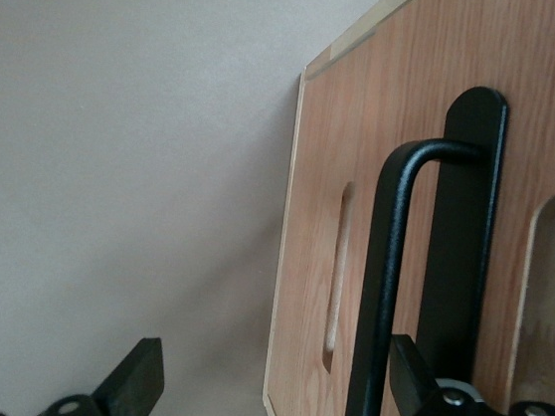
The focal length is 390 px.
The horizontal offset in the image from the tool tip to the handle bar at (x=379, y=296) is 0.038 meters to the right.
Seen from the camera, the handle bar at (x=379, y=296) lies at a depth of 0.130 meters.
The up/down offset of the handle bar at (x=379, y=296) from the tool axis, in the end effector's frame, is 0.026 meters up.
